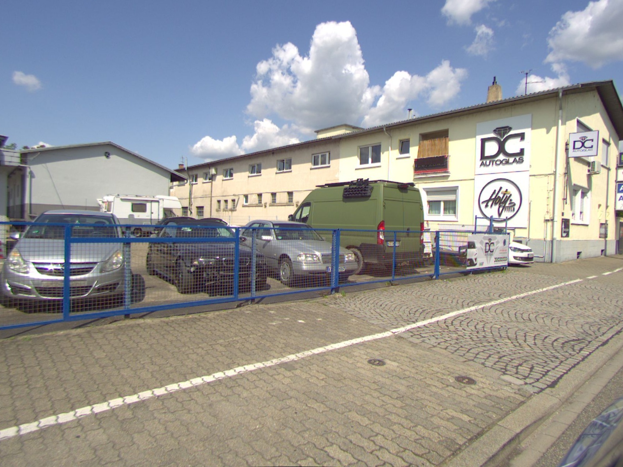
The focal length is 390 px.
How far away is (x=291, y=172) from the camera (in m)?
30.5

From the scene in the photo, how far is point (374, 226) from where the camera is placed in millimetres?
10356

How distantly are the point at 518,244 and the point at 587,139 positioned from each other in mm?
5776

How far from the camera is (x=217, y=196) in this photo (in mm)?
39014

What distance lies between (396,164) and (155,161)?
69.7 feet

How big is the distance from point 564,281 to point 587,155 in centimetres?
1092

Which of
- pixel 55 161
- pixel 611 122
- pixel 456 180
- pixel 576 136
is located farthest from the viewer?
pixel 55 161

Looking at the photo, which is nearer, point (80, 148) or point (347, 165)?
point (347, 165)

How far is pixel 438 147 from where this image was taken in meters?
21.1

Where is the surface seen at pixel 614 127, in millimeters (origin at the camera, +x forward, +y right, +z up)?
(22827, 17296, 5872)

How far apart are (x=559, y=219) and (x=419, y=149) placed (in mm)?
7734

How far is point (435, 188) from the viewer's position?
2164 cm

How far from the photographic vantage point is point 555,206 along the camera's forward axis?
17385 mm

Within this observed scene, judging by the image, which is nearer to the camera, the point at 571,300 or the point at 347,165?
the point at 571,300

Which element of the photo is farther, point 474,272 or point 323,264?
point 474,272

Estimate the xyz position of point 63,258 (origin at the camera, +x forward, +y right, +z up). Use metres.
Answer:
(5.26, -3.47, -0.34)

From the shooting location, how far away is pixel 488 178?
19.4 m

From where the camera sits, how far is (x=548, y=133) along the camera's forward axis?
17.6 meters

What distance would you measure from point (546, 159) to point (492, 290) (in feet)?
38.5

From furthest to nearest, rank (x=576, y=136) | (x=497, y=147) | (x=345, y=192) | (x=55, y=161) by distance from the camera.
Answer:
(x=55, y=161)
(x=497, y=147)
(x=576, y=136)
(x=345, y=192)

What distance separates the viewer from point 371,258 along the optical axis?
10.4m

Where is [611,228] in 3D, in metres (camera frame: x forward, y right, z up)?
(23.00, 17.21, 0.31)

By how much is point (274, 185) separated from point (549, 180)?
1999 cm
